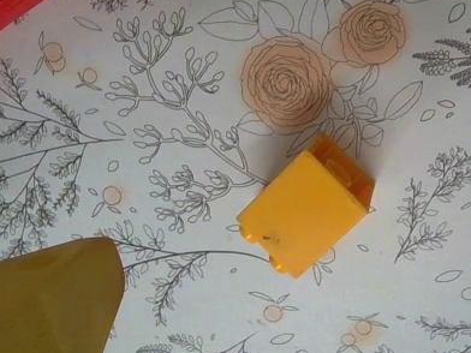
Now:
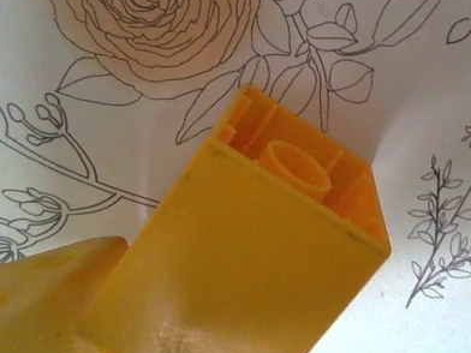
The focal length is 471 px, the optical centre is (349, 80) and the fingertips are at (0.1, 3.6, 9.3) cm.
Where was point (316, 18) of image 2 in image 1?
[358, 103]
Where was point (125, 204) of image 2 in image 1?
[258, 184]
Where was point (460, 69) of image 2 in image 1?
[427, 134]
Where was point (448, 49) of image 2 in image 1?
[421, 124]
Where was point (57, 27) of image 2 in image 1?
[241, 97]
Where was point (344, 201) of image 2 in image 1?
[356, 190]
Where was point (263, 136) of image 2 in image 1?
[326, 157]
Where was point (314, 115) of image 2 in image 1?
[352, 150]
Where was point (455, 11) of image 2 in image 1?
[425, 105]
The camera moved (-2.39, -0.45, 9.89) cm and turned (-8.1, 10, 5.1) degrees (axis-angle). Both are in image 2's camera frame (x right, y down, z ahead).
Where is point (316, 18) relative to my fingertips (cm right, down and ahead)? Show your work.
In image 1: (358, 103)
Lens distortion: small
With the camera's turn undone = (358, 103) rotated by (8.1, -10, -5.1) degrees = (274, 39)
Parallax in x = 274 − 316 = -42 px
Pixels from centre = 274 − 349 = -75 px
Depth = (focal length × move right − pixels from centre × move ahead) ÷ parallax = (471 × (-2.39) − (-75) × 9.89) ÷ (-42) = (-1125.69 − (-741.75)) ÷ (-42) = -383.94 ÷ (-42) = 9.1 cm
Right of the camera = (x − centre x) × depth ÷ focal length = (316 − 349) × 9.1 ÷ 471 = -0.6 cm
Down from the camera = (y − centre y) × depth ÷ focal length = (18 − 80) × 9.1 ÷ 471 = -1.2 cm
Offset = (right, down, depth) − fingertips = (-0.6, -1.2, 9.1) − (0.1, 3.6, 9.3) = (-0.7, -4.8, -0.2) cm
Is that point where the fingertips would close? no
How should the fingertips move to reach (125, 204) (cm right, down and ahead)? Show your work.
In image 1: (258, 184)
Lens distortion: small
With the camera's turn undone = (258, 184) rotated by (8.1, -10, -5.1) degrees = (179, 131)
Parallax in y = 131 − 204 = -73 px
Pixels from centre = 131 − 80 = 51 px
Depth = (focal length × move down − pixels from centre × move ahead) ÷ parallax = (471 × (-0.45) − 51 × 9.89) ÷ (-73) = (-211.95 − 504.39) ÷ (-73) = -716.34 ÷ (-73) = 9.8 cm
Right of the camera = (x − centre x) × depth ÷ focal length = (125 − 349) × 9.8 ÷ 471 = -4.7 cm
Down from the camera = (y − centre y) × depth ÷ focal length = (204 − 80) × 9.8 ÷ 471 = 2.6 cm
Offset = (right, down, depth) − fingertips = (-4.7, 2.6, 9.8) − (0.1, 3.6, 9.3) = (-4.8, -1.0, 0.5) cm
Is that point where the fingertips would close? maybe
